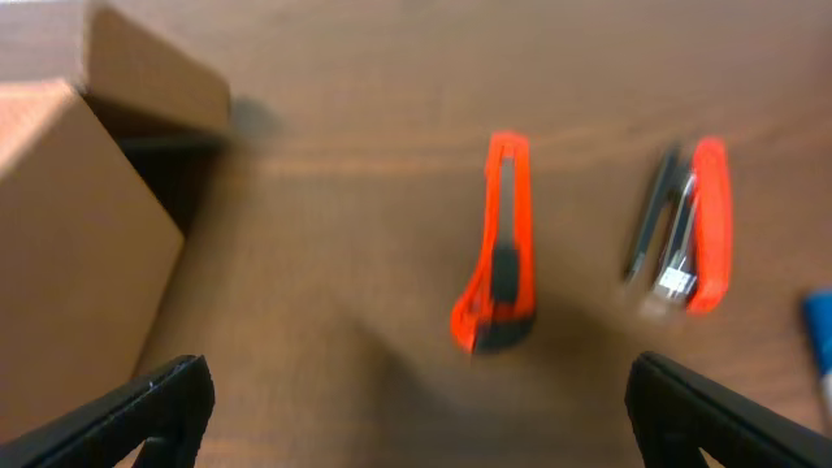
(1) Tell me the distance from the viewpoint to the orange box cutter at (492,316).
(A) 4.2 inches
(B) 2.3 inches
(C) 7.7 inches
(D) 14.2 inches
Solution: C
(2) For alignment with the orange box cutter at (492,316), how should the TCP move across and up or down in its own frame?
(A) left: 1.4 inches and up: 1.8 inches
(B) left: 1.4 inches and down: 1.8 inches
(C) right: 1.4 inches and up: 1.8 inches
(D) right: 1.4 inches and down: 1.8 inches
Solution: D
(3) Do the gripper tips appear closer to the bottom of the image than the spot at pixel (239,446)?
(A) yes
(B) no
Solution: B
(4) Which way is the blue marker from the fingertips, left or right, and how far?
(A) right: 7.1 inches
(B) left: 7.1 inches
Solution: A
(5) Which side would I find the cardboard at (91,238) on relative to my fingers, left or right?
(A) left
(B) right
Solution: A
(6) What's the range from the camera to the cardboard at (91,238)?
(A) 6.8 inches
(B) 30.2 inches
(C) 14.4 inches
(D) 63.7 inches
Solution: A
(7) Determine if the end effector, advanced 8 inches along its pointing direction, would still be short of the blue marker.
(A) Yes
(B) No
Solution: B
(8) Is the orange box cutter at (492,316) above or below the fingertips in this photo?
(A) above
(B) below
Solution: A
